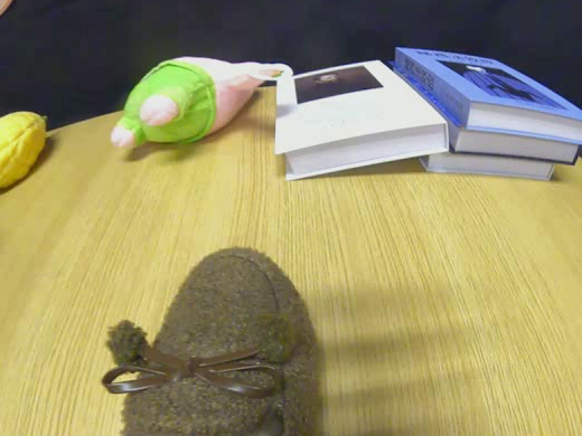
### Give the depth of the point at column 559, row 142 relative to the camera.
It's about 30.0 cm away.

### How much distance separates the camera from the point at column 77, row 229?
Approximately 35.1 cm.

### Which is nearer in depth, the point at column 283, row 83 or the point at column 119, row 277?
The point at column 119, row 277, by the look of it.

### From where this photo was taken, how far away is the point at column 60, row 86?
Maybe 63.8 cm.

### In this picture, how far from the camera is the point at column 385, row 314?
Approximately 23.6 cm.

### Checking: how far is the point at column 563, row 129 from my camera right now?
The depth is 28.8 cm.

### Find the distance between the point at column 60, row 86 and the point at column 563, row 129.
About 86.2 cm apart.

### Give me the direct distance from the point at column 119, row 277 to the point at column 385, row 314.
It's about 21.9 cm.

